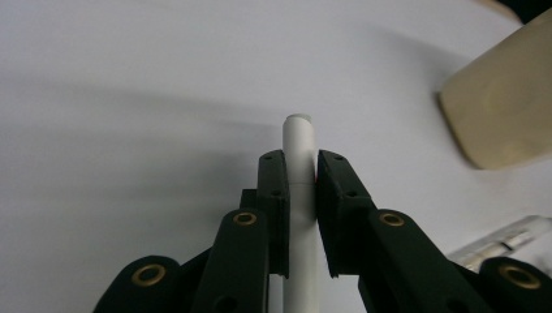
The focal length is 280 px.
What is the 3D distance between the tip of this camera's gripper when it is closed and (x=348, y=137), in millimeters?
74

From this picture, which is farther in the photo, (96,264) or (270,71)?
(270,71)

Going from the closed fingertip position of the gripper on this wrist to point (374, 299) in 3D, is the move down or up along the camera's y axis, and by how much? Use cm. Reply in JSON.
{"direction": "down", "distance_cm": 2.6}

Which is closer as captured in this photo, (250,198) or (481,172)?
(250,198)

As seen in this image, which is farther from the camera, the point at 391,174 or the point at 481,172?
the point at 481,172

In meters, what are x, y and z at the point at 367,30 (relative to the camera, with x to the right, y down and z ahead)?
(0.077, -0.106, 0.237)

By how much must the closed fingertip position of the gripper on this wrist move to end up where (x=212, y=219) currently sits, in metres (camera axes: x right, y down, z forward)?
(-0.036, 0.019, 0.006)

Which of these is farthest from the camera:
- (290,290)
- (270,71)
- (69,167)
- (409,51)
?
(409,51)

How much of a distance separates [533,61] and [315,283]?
20.0cm

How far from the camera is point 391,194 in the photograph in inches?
6.76

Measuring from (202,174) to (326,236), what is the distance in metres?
0.064

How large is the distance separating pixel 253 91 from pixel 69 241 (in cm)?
10.6

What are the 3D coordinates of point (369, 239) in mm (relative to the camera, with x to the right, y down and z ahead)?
(23, 21, 71)

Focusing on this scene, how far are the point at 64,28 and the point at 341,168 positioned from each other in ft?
0.444

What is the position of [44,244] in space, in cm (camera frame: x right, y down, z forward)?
(-7.6, 2.9, 9.3)

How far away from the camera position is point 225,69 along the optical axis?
0.155 metres

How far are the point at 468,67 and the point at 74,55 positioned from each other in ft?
0.835

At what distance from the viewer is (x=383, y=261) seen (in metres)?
0.061

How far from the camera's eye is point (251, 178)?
0.444 ft

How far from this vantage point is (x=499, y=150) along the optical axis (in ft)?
0.646

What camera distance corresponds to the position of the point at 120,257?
10.0 cm

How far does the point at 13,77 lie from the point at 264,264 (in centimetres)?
12.4

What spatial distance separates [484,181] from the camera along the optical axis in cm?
22.4

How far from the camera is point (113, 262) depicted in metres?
0.099

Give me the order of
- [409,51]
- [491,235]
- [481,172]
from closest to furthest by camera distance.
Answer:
[491,235], [481,172], [409,51]

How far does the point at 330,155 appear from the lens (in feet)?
0.321

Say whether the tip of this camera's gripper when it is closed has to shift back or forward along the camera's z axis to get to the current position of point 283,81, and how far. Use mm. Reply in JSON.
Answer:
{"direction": "forward", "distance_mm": 57}
